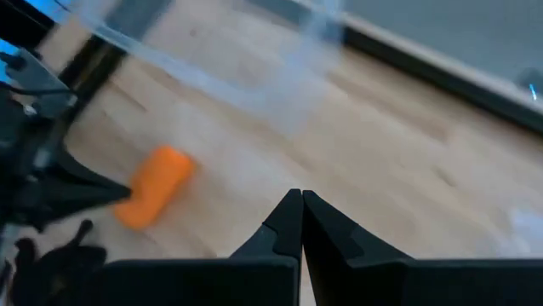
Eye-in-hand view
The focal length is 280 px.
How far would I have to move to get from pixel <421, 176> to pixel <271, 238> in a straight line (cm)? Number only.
29.4

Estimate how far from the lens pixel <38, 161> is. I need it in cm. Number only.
24.0

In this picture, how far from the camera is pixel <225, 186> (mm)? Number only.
362

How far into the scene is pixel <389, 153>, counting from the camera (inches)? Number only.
12.7

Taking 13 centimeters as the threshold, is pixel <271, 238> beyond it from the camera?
No.

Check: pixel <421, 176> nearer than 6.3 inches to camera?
No.

